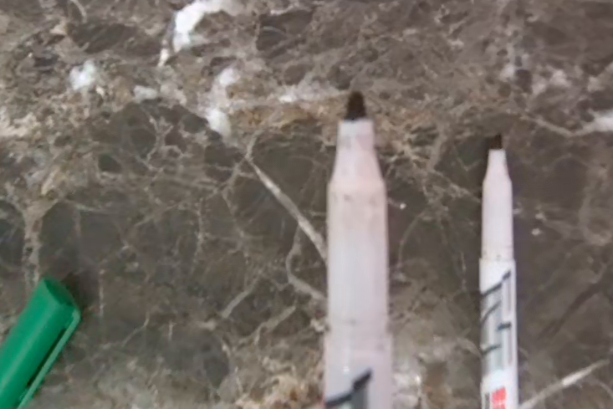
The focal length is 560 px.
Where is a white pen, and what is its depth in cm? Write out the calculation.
Position in the image: (359, 385)
Endpoints: (324, 369), (391, 369)
Size in the image = 391 - 324 = 67 px
Actual size ≈ 1.0 cm
Distance = focal length × actual size / size in the image = 560 × 1.0 / 67 = 8.4 cm
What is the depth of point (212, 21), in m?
0.174
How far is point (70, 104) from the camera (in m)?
0.174
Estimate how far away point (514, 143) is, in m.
0.169
